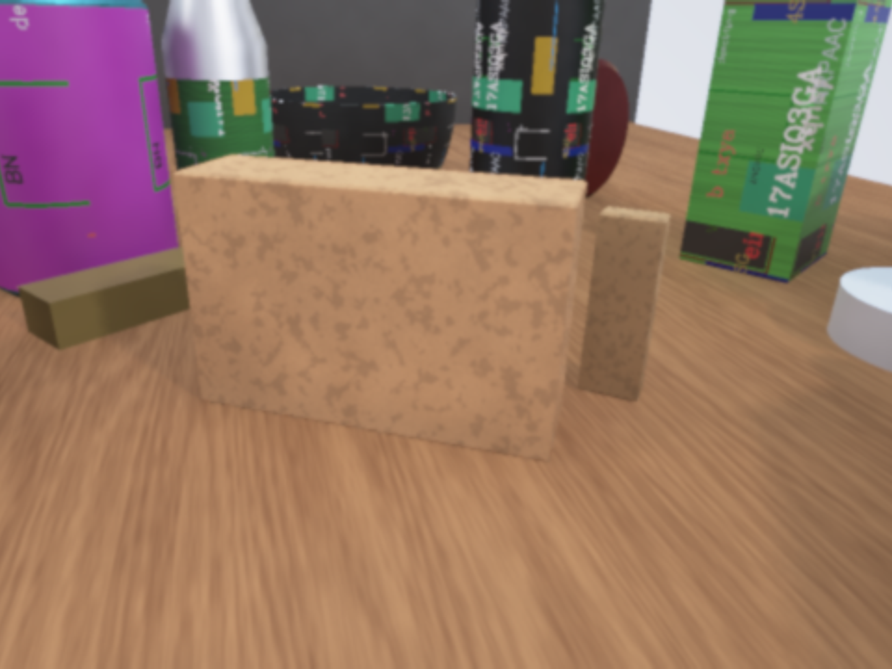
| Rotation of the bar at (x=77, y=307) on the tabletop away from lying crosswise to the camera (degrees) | 52 |
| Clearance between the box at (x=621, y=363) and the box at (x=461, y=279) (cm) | 1.5 |
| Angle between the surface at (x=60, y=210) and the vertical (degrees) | 0 |
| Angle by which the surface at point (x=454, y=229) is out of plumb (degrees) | 0 |
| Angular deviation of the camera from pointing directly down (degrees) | 66 |
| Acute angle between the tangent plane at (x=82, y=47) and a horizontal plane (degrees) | 90 |
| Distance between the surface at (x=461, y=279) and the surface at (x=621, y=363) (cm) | 6.6 |
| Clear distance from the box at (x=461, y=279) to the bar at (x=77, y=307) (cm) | 5.4 |
